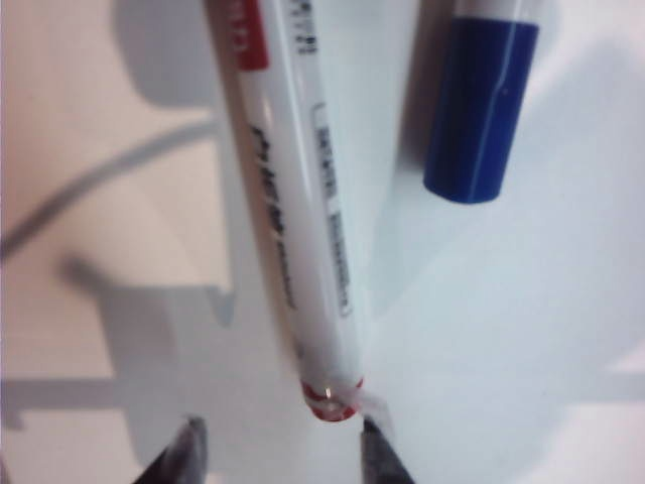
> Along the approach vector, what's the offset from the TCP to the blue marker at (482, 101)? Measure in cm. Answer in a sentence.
Along where the gripper points, the separation between its tips and the blue marker at (482, 101) is 2.3 cm.
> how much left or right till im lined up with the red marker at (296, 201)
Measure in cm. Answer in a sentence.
The off-center distance of the red marker at (296, 201) from the gripper centerline is 0.2 cm right.
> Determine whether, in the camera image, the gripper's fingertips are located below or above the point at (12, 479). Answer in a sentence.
In the camera image, the gripper's fingertips are above the point at (12, 479).
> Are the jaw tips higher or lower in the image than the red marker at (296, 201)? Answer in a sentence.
The jaw tips are lower in the image.
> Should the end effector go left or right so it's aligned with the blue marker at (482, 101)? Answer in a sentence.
With the gripper as reference, the blue marker at (482, 101) sits to the right.
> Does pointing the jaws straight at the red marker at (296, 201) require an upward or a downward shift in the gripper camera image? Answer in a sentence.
To line up on the red marker at (296, 201), the camera view shows the gripper should go up.
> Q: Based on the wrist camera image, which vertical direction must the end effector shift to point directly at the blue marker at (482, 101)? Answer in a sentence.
Per the wrist feed, pointing the jaws at the blue marker at (482, 101) needs a move up.
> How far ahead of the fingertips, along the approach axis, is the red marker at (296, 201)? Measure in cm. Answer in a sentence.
Measured along the approach axis, the fingertips are short of the red marker at (296, 201) by 1.9 cm.
